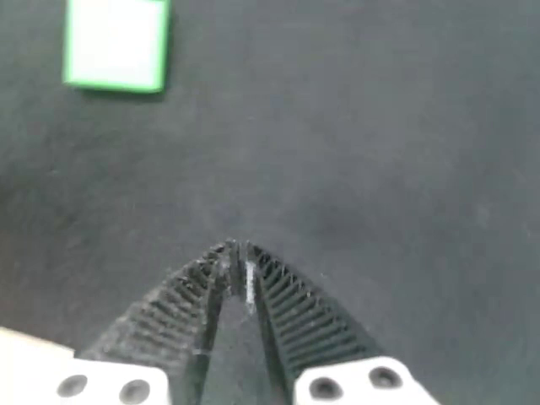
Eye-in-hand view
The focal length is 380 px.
Question: Distance from the point at (436, 373) to the point at (276, 80) (meters)?
Answer: Around 0.176m.

Question: i need the depth for the point at (386, 204)
[meters]
Answer: Maybe 0.194m.

Question: Which one is more in the foreground, the point at (237, 170) or the point at (287, 369)?
Answer: The point at (287, 369).

Question: Give the 3D distance separating the point at (237, 170) and the point at (386, 204). [meters]
Answer: I get 0.077m.

Question: Compute the depth of the point at (227, 225) in camera coordinates. [meters]
Answer: Depth: 0.184m.

Question: From where the camera stands, is the point at (187, 355) or the point at (436, 373) closer?
Answer: It's the point at (187, 355).

